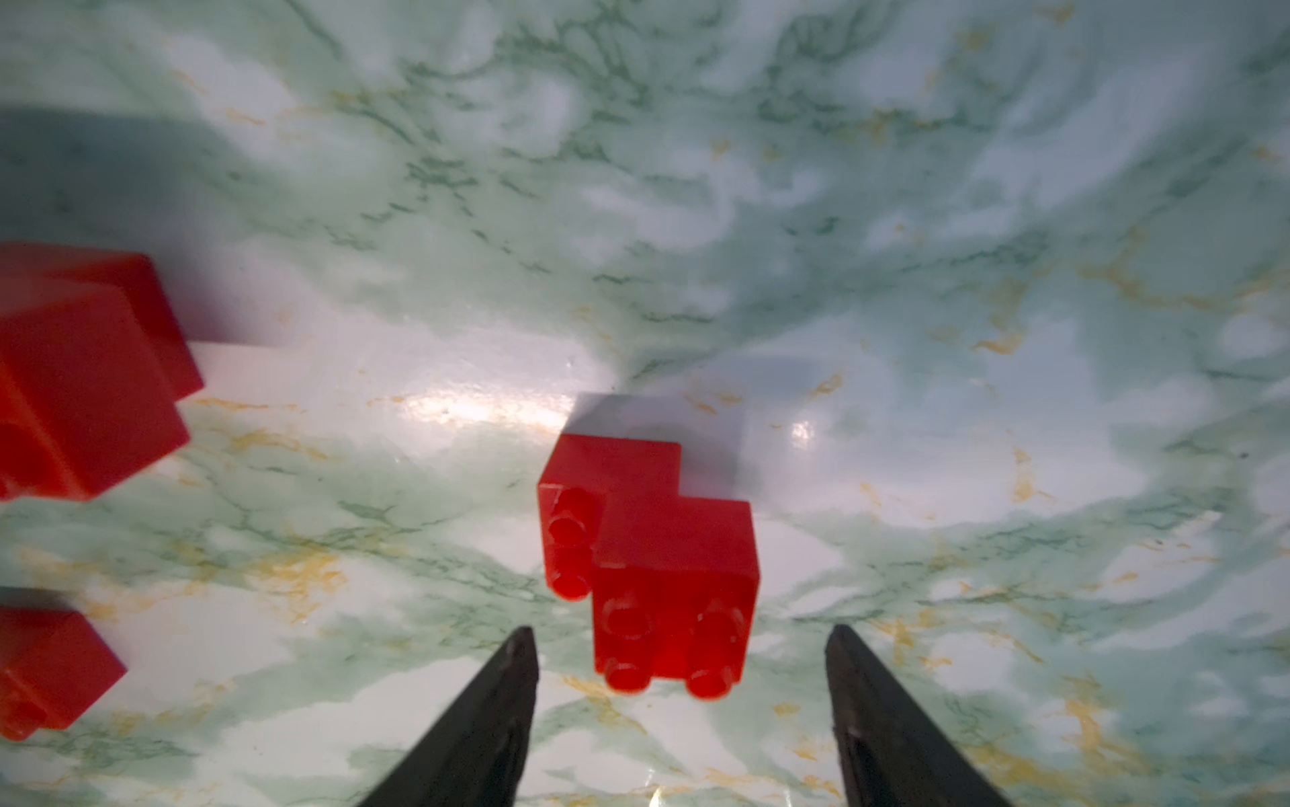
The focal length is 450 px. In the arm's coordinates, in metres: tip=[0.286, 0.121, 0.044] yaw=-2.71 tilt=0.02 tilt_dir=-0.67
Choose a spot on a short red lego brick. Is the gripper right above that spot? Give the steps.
Short red lego brick: at (132, 270)
Going straight down, the gripper lands at: (667, 655)
Gap right in the image ≈ -0.113 m
Gap up in the image ≈ 0.068 m
Image right, in the arm's axes = (cos(yaw), sin(yaw)) = (cos(-2.71), sin(-2.71)) = (-0.908, -0.418)
Image up, in the arm's axes = (-sin(yaw), cos(yaw)) = (0.418, -0.908)
Move = gap right × image right + gap up × image up = -0.113 × (-0.908, -0.418) + 0.068 × (0.418, -0.908) = (0.131, -0.015) m
Target = tip + move = (0.286, 0.121) + (0.131, -0.015) = (0.417, 0.106) m
Length of the move = √(0.131² + (-0.015)²) = 0.132 m
Lined up (within 0.02 m)? 0.132 ≥ 0.02, so no
